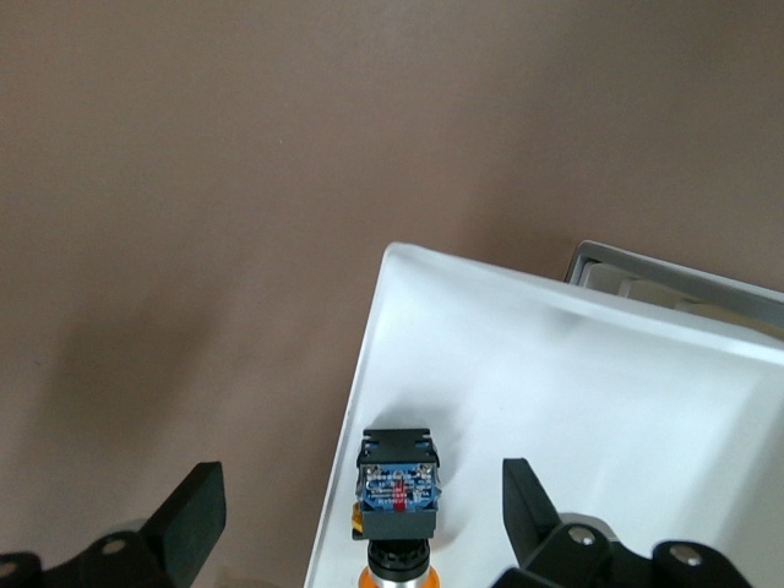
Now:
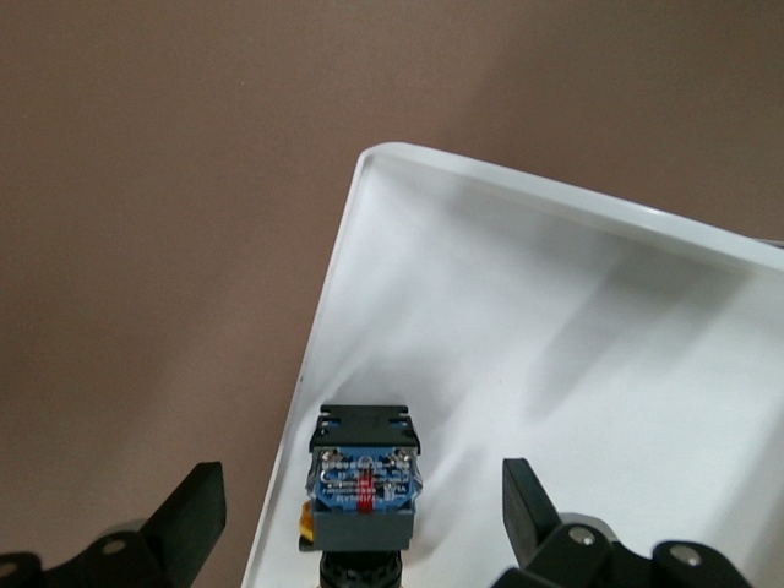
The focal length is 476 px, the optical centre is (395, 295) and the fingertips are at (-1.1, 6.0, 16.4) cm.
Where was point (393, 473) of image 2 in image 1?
[419, 482]
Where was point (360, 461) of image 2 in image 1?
[394, 474]
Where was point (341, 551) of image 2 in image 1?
[383, 540]
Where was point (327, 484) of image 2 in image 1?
[371, 491]
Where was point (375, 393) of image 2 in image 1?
[404, 420]
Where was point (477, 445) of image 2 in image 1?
[485, 455]
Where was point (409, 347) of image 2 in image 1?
[430, 385]
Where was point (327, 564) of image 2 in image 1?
[373, 549]
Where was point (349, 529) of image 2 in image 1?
[388, 524]
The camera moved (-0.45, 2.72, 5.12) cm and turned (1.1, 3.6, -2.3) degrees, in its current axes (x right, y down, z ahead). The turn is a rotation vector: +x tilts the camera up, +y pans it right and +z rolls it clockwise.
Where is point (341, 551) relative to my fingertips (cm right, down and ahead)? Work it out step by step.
Same point in image 1: (383, 540)
Lens distortion: small
Without the rotation = (383, 540) rotated by (-1.1, -3.6, 2.3) degrees = (343, 551)
Shift in x = 343 - 341 = 2 px, too small to triangulate
Estimated depth: about 19.8 cm
Right of the camera: about -2.3 cm
Down from the camera: about 10.8 cm
From the fingertips = (right, down, depth) - fingertips = (-2.3, 10.8, 19.8) - (-1.1, 6.0, 16.4) = (-1.2, 4.8, 3.4) cm
Is that point where the fingertips would close? no
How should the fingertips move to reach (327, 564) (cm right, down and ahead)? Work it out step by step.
Same point in image 1: (373, 549)
Lens distortion: small
Without the rotation = (373, 549) rotated by (-1.1, -3.6, 2.3) degrees = (332, 561)
Shift in x = 332 - 327 = 5 px, too small to triangulate
Estimated depth: about 20.2 cm
Right of the camera = (x - centre x) * depth / focal length = (327 - 395) * 20.2 / 476 = -2.9 cm
Down from the camera = (y - centre y) * depth / focal length = (564 - 295) * 20.2 / 476 = 11.4 cm
From the fingertips = (right, down, depth) - fingertips = (-2.9, 11.4, 20.2) - (-1.1, 6.0, 16.4) = (-1.8, 5.4, 3.8) cm
Is that point where the fingertips would close? no
